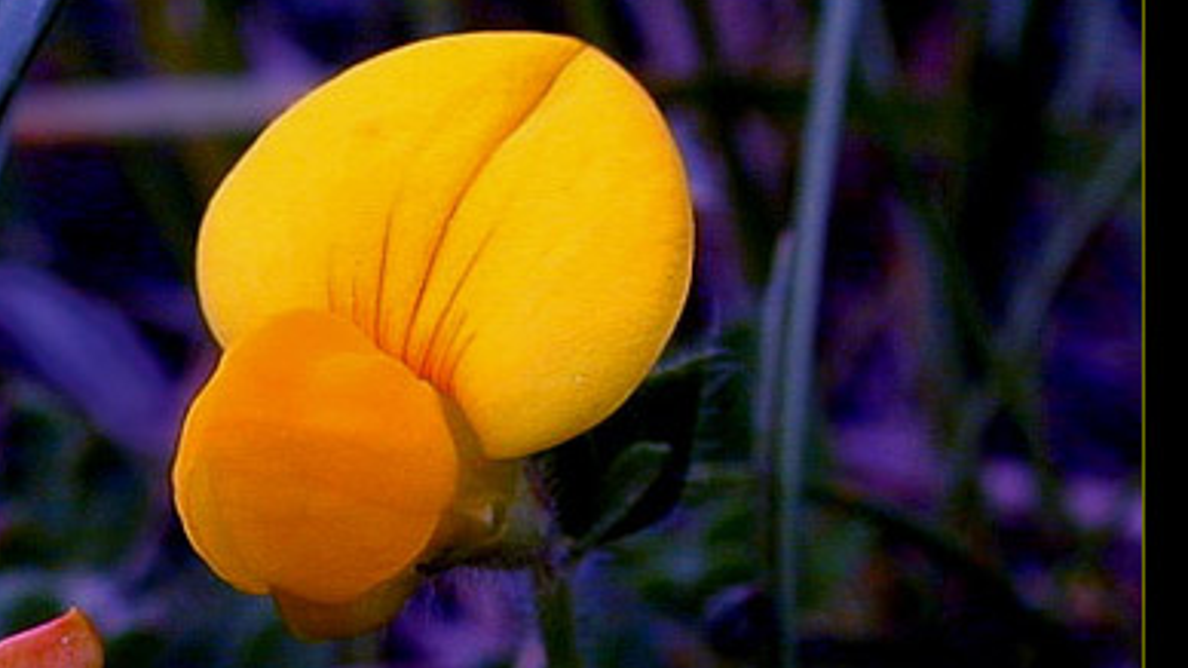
Relative to the camera, point (84, 556) is deeper than point (350, 219) by 1.7 inches.
The range from the camera to the yellow flower at (421, 314) is 3.2 inches.
Looking through the camera, point (402, 151) is about 3.2 inches away.
By my estimate, point (408, 271) is 3.2 inches from the camera.
